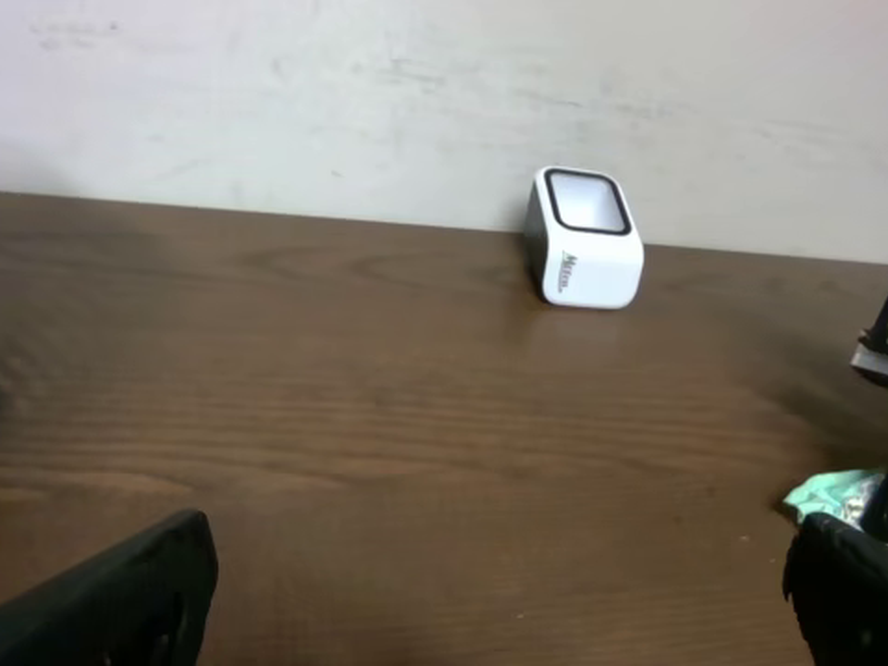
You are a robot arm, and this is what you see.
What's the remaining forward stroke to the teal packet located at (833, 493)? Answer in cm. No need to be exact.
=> Roughly 21 cm ahead of the tips.
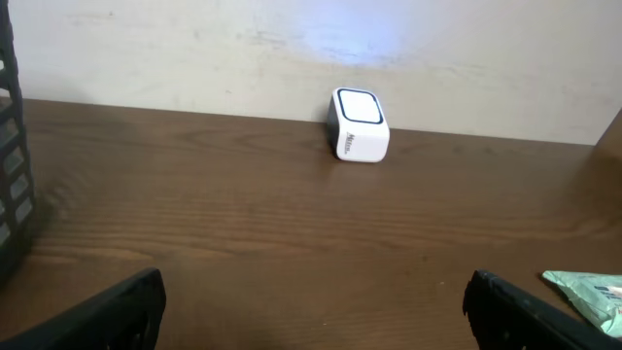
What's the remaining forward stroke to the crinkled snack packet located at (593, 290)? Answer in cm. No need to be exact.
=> Roughly 17 cm ahead of the tips.
